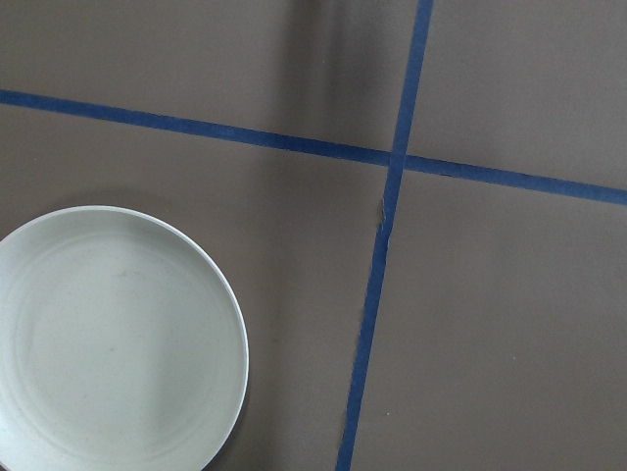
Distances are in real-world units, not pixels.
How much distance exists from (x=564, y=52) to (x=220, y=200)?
25.7cm

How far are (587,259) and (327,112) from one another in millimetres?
206

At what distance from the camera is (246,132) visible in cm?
31.9

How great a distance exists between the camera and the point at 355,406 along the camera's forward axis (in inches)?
12.72

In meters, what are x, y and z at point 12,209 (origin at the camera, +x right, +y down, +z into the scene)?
(-0.224, -0.018, 0.335)

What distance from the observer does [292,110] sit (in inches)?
12.49

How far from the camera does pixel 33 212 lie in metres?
0.334

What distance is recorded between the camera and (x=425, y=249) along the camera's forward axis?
0.316 m

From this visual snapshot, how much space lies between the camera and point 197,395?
0.323 m

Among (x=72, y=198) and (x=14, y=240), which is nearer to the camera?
(x=14, y=240)

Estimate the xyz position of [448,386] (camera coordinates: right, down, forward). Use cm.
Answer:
(9.4, 10.7, 31.9)

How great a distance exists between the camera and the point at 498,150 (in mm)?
311

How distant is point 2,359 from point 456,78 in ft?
1.234

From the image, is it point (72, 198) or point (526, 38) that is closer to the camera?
point (526, 38)

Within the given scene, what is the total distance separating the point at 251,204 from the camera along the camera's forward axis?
1.055 ft

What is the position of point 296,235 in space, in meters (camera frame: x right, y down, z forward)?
(-0.013, 0.001, 0.321)

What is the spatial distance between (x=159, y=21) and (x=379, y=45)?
0.156 m

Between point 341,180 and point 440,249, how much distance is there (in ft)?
0.277

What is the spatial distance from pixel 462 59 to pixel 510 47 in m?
0.033

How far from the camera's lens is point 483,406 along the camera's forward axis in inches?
12.54
